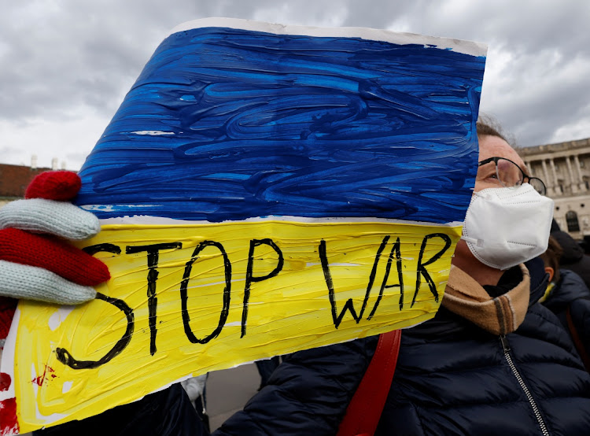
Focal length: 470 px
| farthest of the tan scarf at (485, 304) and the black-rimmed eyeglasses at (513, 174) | the black-rimmed eyeglasses |
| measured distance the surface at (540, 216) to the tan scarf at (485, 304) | 190 mm |
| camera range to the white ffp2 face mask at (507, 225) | 709 mm |
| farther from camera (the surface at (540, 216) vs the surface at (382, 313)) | the surface at (540, 216) |
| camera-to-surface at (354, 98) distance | 556 mm |
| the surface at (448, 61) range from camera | 584 mm |
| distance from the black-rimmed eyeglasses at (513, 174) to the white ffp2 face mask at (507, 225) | 102 mm |
